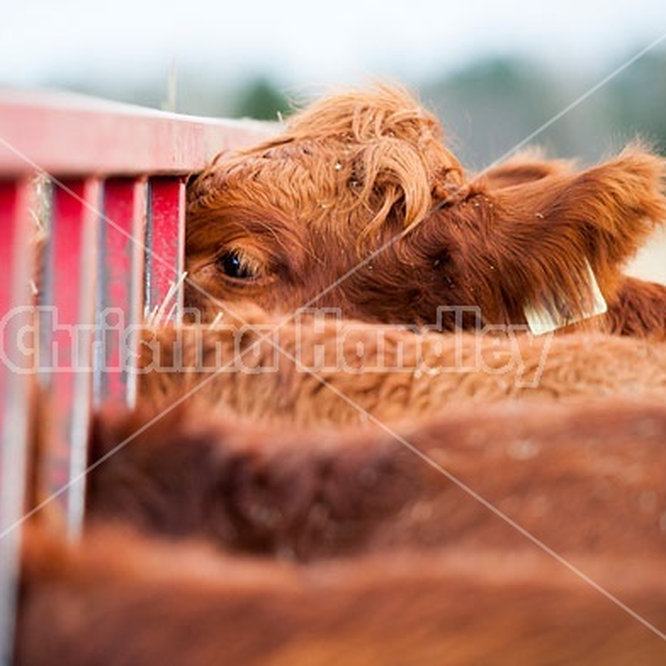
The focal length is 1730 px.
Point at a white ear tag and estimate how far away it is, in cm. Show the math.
Position in the image: (564, 310)
Endpoints: (529, 327), (602, 293)
Apparent size = √((602 − 529)² + (327 − 293)²) = 81 px
Real size ≈ 5.5 cm
Distance = focal length × real size ÷ apparent size = 1730 × 5.5 ÷ 81 = 117.5 cm
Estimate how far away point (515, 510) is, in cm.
72.3
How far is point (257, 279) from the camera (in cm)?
116.2
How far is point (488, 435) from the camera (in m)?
0.751
